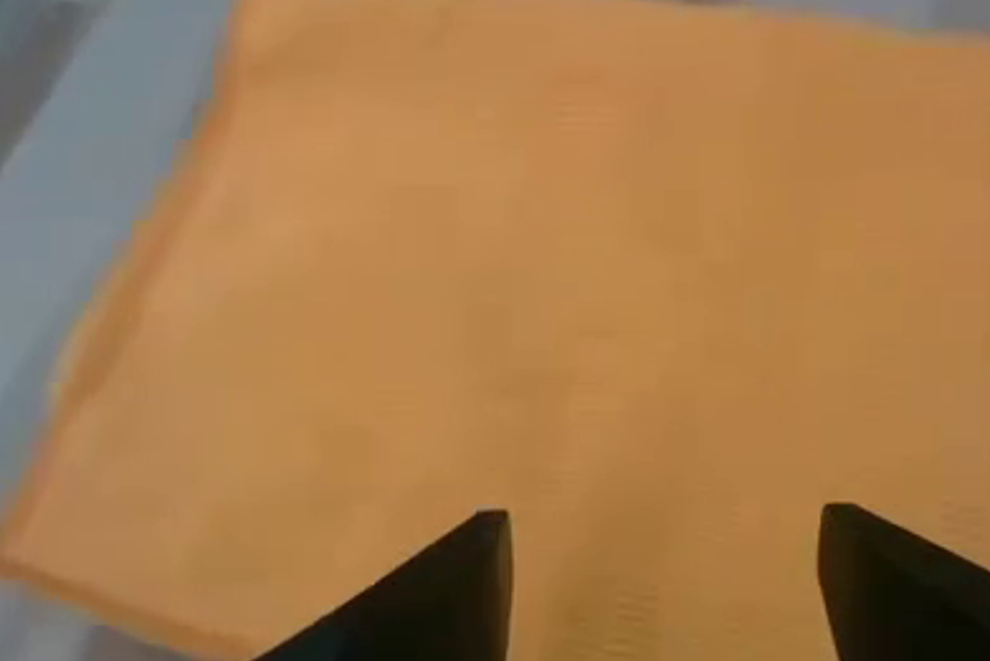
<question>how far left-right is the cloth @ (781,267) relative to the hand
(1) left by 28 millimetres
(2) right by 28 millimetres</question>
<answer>2</answer>
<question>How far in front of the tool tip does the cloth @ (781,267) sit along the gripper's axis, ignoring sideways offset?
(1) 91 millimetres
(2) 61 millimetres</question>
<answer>2</answer>
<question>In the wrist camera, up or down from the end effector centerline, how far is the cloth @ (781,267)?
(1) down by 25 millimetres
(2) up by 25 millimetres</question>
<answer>2</answer>
